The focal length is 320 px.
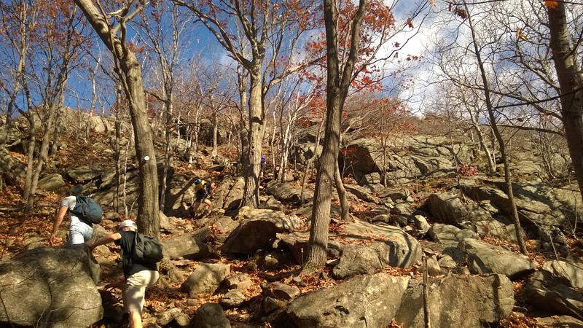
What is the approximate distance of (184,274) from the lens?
6.60 m

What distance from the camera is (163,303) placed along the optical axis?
5.34m

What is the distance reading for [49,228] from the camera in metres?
9.57

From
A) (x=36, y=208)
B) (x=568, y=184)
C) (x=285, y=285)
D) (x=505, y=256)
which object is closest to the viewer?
(x=285, y=285)

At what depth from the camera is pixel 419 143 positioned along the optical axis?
70.7 ft

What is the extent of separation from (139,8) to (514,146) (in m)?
26.4

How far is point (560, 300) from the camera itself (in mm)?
5406

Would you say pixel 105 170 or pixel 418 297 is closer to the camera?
pixel 418 297

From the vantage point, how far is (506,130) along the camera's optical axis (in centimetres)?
2375

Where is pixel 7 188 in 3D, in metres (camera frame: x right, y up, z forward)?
(-12.67, -1.09, 14.11)

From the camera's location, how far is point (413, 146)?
2130 centimetres

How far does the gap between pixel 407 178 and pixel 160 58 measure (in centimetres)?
1521

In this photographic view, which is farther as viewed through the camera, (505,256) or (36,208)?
(36,208)

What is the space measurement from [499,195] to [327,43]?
1077cm

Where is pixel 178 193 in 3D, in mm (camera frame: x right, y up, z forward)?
(-5205, -1364, 14617)

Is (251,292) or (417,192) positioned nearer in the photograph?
(251,292)

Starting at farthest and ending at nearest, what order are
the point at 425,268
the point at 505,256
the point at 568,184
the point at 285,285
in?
the point at 568,184 > the point at 505,256 > the point at 285,285 > the point at 425,268

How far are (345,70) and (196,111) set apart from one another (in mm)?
18009

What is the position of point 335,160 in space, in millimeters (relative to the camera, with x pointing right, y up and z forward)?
(965, 72, 6922)

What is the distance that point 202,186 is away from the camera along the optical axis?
1325 centimetres

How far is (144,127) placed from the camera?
6270 millimetres

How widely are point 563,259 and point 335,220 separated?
19.8 ft

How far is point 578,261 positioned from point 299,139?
1709 centimetres
